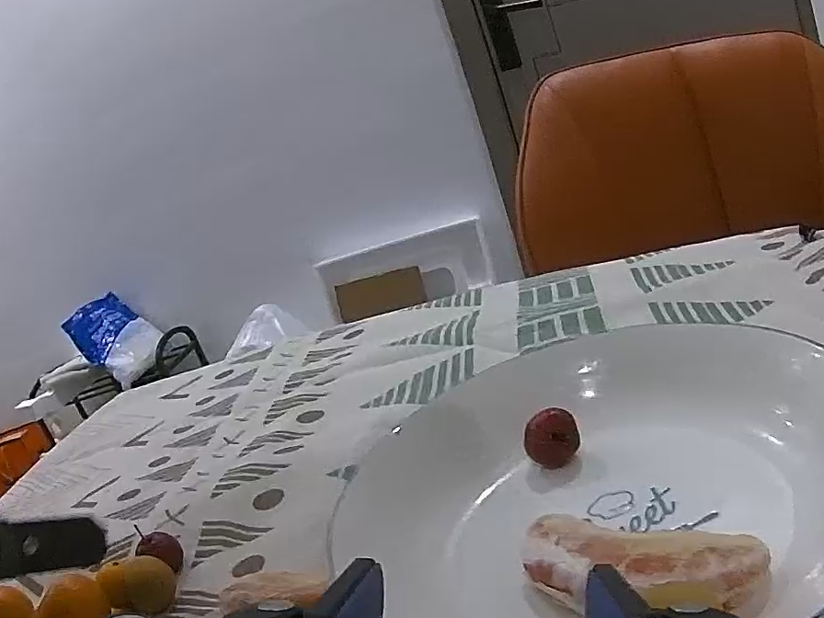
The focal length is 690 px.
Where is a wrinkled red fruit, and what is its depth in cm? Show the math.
Position in the image: (550, 440)
Edge pixels: (551, 407), (551, 468)
Size in the image = 468 - 407 = 61 px
Physical size: about 2.7 cm
Depth = focal length * physical size / size in the image = 690 * 2.7 / 61 = 30.5 cm
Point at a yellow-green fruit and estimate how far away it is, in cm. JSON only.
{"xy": [151, 586], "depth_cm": 29.6}
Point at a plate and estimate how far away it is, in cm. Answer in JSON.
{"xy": [754, 429], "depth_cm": 27.0}
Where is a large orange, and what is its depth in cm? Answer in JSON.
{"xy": [74, 602], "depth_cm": 27.4}
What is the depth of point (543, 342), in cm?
41.7
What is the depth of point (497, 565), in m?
0.260
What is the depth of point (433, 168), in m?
1.698
